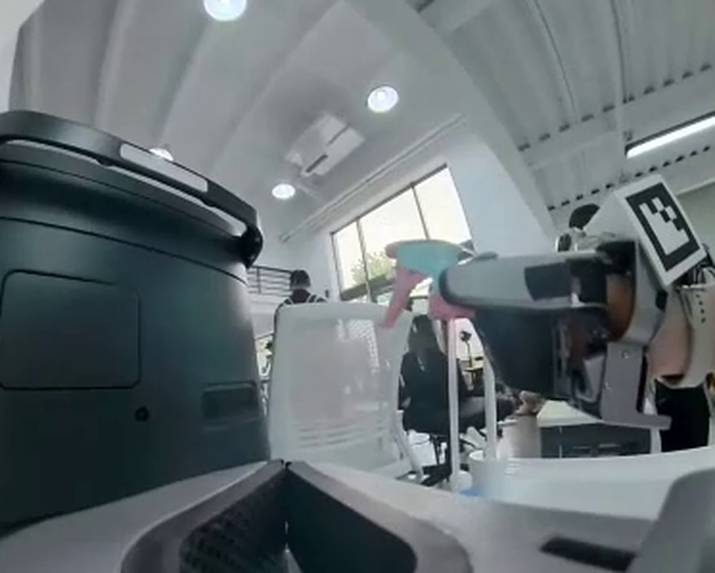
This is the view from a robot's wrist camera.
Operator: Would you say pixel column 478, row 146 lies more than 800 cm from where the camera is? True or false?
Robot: False.
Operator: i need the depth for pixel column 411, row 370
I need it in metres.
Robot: 1.758 m.
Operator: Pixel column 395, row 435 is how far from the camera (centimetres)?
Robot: 83.4 cm.
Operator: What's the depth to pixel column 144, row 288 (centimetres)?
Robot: 29.4 cm.
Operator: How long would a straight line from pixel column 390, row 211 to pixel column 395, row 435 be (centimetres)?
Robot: 590.1 cm.
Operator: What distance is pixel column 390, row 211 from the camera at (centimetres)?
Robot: 633.9 cm.
